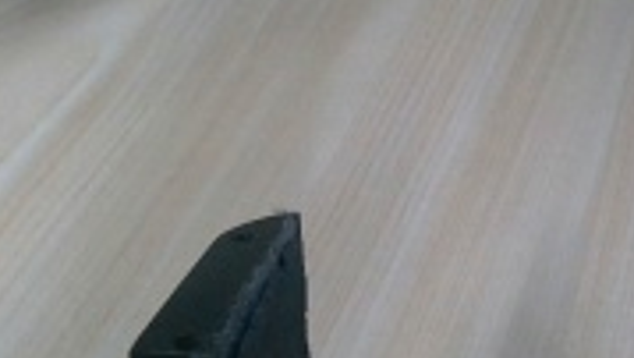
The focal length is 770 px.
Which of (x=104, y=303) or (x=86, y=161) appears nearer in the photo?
(x=104, y=303)

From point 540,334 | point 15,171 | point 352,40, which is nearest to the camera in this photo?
point 540,334

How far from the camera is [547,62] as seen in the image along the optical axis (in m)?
0.196

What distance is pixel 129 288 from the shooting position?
0.531 ft

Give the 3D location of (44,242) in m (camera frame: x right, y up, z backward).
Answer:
(-0.055, -0.014, -0.170)

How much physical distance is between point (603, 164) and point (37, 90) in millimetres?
135

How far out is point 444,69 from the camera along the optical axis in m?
0.195

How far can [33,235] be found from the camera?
171 millimetres

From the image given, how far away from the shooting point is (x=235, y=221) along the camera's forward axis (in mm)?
170

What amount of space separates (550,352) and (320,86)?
0.086 meters

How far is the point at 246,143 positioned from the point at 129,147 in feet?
0.085

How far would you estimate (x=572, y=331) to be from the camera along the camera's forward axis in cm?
15.0

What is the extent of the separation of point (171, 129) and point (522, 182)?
0.082 meters

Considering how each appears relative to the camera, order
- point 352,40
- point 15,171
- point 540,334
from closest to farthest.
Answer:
point 540,334, point 15,171, point 352,40

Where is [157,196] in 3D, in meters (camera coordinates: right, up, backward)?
(-0.034, -0.004, -0.176)

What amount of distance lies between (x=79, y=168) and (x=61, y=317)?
0.037 metres

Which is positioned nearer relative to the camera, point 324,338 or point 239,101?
point 324,338

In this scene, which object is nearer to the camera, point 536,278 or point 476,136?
point 536,278

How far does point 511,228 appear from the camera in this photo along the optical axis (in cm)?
16.6

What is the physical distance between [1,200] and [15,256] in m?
0.015

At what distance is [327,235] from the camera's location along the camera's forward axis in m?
0.167

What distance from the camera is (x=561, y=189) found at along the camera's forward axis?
0.171 meters

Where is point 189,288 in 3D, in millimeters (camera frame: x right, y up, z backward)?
(-13, -12, -84)
